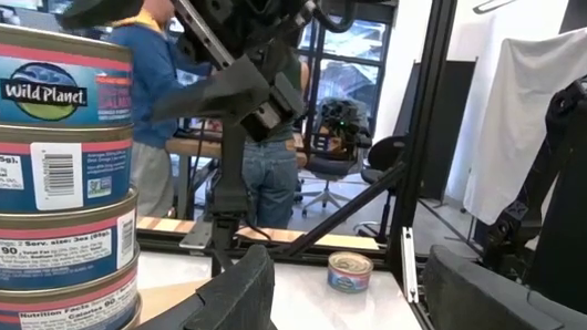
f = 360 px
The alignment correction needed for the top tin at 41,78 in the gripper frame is 5.1 inches left and 2.1 inches up.
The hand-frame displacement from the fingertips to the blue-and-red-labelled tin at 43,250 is 5.7 inches left, 1.1 inches down and 2.4 inches forward.
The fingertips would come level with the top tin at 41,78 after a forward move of 2.7 inches.
